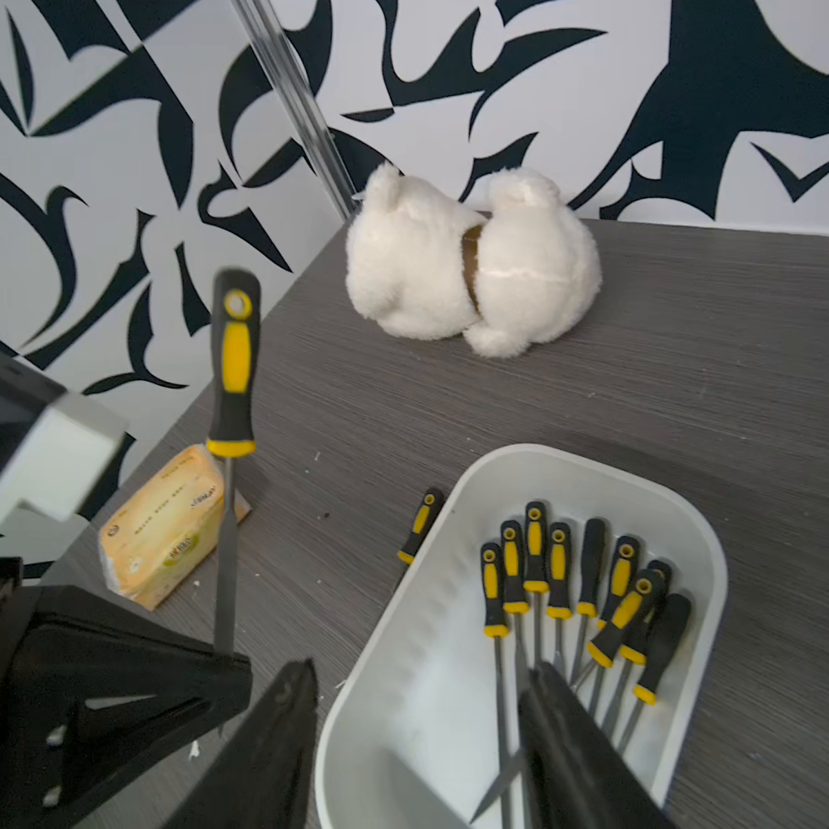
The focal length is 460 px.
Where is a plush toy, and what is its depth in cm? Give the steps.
Pixel: (498, 280)
Opposite edges: (347, 257), (599, 266)
Size in pixels = √((599 - 347)² + (266 - 257)²) = 252 px
True size ≈ 22.3 cm
Depth = focal length × true size / size in pixels = 460 × 22.3 / 252 = 40.7 cm
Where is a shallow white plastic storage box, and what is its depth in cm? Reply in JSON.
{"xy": [405, 755], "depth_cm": 30.3}
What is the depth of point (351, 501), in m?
0.44
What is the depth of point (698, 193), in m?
0.47
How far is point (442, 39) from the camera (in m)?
0.50
